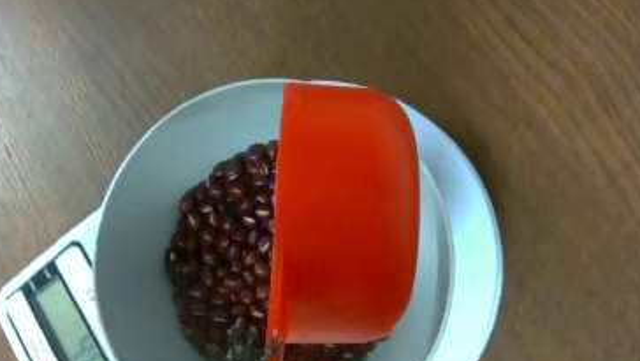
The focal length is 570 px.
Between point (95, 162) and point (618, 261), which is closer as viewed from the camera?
point (618, 261)

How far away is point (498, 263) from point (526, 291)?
3.4 cm

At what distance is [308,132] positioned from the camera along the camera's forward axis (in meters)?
0.104

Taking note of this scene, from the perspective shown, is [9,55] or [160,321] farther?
[9,55]

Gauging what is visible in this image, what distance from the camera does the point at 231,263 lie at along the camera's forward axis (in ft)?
0.719

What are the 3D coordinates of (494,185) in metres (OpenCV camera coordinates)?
(0.077, 0.002, 0.261)

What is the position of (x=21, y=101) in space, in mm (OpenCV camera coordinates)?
(-166, -44, 304)

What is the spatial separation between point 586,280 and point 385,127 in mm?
181

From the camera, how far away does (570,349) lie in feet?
0.810

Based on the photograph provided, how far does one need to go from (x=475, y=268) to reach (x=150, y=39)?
20.0cm

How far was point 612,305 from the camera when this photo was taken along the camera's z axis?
247 mm

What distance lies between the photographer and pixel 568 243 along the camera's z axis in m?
0.253

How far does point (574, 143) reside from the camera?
25.9cm

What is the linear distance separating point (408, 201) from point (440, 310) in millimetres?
85

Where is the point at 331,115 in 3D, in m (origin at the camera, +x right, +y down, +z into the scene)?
(0.002, -0.012, 0.107)

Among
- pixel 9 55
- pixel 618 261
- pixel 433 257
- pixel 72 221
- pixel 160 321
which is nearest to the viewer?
pixel 433 257

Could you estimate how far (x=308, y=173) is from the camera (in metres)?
0.101

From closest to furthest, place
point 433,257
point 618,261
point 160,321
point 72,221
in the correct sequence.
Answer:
point 433,257, point 160,321, point 618,261, point 72,221

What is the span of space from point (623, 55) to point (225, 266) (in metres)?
0.197

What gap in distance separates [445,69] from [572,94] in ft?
0.184

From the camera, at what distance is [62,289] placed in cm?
26.3

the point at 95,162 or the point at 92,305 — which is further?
the point at 95,162

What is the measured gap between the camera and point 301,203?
99mm
